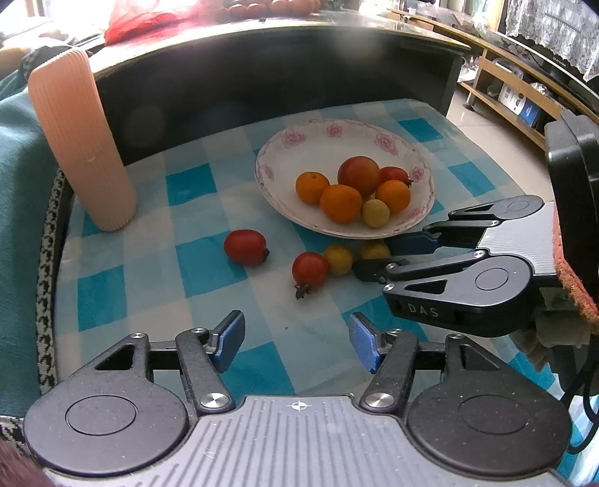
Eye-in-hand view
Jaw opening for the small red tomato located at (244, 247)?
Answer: 3.5 centimetres
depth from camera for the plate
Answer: 31.7 centimetres
